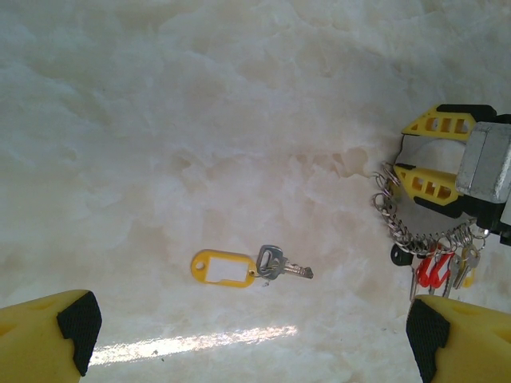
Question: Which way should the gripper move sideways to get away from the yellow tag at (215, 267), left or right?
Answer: right

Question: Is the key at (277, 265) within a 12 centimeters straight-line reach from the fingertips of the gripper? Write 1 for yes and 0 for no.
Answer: 0

